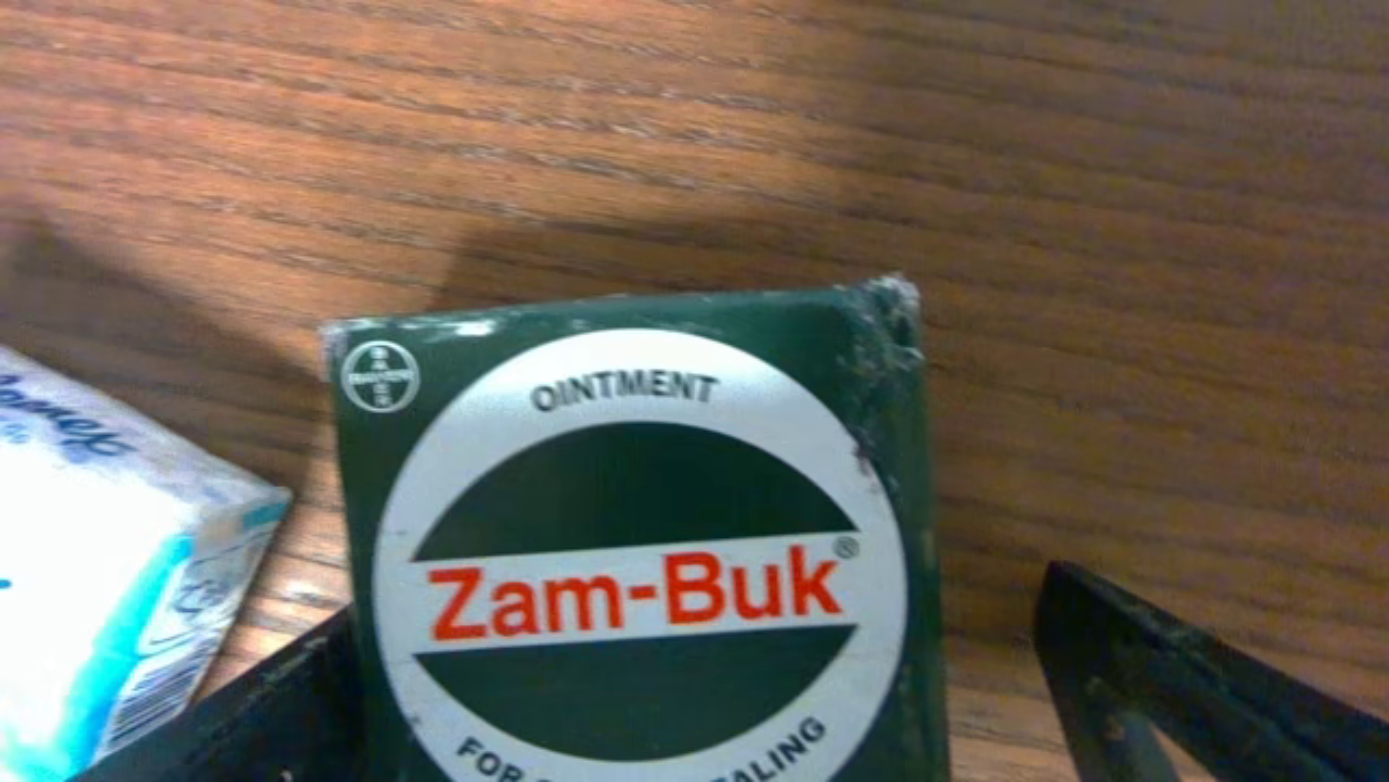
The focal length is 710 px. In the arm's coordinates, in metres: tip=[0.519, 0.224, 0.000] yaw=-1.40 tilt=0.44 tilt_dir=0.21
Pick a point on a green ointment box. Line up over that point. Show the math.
Green ointment box: pixel (639, 465)
Going straight down, the gripper lands at: (686, 646)
Error right in the image ≈ -0.004 m
Error up in the image ≈ 0.027 m
Image right, in the arm's axes = (cos(yaw), sin(yaw)) = (cos(-1.40), sin(-1.40)) = (0.170, -0.985)
Image up, in the arm's axes = (-sin(yaw), cos(yaw)) = (0.985, 0.170)
Move = error right × image right + error up × image up = -0.004 × (0.170, -0.985) + 0.027 × (0.985, 0.170) = (0.026, 0.009) m
Goal = tip + move = (0.519, 0.224) + (0.026, 0.009) = (0.545, 0.233) m
Distance to move = √(0.026² + 0.009²) = 0.028 m
Lined up to begin with (within 0.02 m)? 0.028 ≥ 0.02, so no
